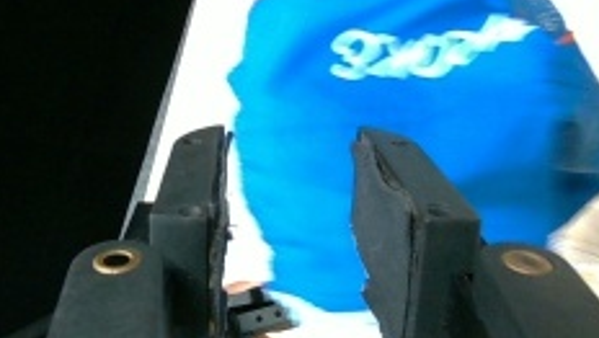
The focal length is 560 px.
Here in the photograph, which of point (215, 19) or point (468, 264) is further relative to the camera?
point (215, 19)

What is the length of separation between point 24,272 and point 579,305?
4.364 ft

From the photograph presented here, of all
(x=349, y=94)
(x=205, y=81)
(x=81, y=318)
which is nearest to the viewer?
(x=81, y=318)

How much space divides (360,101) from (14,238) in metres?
1.207

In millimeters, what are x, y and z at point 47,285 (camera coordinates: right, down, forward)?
(-579, 268, 1254)

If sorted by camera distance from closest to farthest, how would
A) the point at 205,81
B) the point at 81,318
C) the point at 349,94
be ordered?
the point at 81,318 < the point at 349,94 < the point at 205,81

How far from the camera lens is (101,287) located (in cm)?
6.4

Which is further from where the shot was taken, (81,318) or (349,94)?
(349,94)

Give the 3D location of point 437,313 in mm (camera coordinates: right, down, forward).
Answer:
(18, 19, 79)

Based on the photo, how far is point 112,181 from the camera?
1258 millimetres

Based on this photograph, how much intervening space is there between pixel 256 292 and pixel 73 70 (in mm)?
962

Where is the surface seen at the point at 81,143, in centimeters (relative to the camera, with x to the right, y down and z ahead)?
(-47.4, -5.6, 117.7)

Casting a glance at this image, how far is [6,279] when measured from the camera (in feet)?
3.899

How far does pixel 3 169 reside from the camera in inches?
43.19

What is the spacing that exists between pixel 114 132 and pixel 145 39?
218mm

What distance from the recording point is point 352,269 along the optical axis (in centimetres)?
16.6

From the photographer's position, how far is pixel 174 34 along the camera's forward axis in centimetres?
121.5

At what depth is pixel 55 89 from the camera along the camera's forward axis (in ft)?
3.609

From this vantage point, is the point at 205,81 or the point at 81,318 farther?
the point at 205,81

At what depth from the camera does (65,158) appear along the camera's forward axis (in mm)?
1169

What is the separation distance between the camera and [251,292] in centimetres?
29.8

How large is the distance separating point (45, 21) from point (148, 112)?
0.303 meters

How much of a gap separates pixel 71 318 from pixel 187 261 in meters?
0.018
